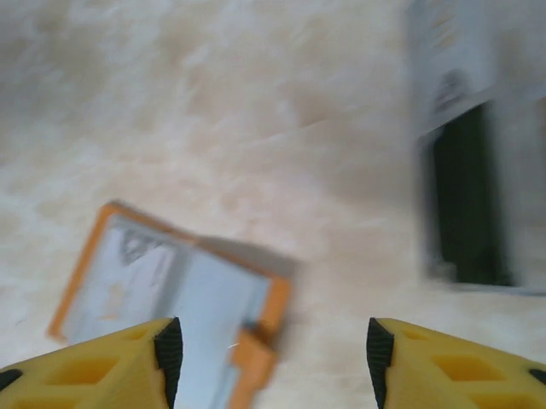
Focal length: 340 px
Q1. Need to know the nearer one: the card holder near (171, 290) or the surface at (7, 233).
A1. I'd say the card holder near (171, 290).

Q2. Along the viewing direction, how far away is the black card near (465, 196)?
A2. It's roughly 17.3 centimetres from the lens.

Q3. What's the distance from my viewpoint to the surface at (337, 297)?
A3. Maybe 21.3 centimetres.

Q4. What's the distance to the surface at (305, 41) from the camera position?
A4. I'd say 24.6 centimetres.

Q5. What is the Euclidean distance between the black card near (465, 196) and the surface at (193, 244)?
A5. It's about 17.2 centimetres.

